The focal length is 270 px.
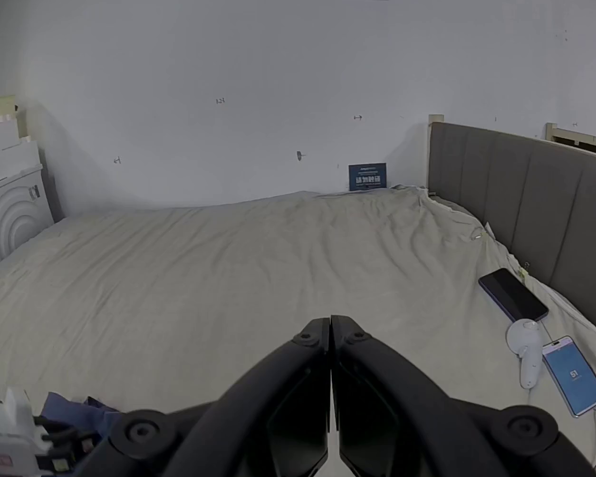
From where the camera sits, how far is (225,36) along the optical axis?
94.3 centimetres

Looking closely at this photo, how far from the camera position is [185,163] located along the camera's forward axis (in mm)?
1208

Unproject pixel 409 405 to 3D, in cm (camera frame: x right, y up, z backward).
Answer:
(2.5, -4.2, -5.5)

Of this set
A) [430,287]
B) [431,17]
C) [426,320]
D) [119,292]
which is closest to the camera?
[426,320]

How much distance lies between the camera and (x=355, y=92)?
3.398ft

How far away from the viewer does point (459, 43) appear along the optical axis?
0.872 meters

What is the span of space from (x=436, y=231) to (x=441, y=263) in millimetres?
161

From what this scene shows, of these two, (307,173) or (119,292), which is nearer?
(119,292)

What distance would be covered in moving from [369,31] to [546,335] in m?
1.241

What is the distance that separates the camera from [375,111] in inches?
41.97

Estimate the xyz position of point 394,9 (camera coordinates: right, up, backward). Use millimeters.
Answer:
(400, 1003, -842)

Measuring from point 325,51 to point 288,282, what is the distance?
0.965 metres

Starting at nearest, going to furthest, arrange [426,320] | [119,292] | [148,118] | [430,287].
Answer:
[426,320] < [430,287] < [119,292] < [148,118]

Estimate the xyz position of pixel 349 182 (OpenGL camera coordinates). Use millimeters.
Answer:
(238, 257, -1219)

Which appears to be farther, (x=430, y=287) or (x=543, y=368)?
(x=430, y=287)

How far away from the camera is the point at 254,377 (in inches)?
2.80

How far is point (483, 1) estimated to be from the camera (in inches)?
29.13

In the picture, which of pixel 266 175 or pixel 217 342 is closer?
pixel 217 342

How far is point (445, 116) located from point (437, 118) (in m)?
0.117

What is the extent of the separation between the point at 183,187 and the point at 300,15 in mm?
971

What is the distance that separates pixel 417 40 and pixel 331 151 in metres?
0.665

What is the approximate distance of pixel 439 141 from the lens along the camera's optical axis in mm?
913

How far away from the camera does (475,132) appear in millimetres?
655
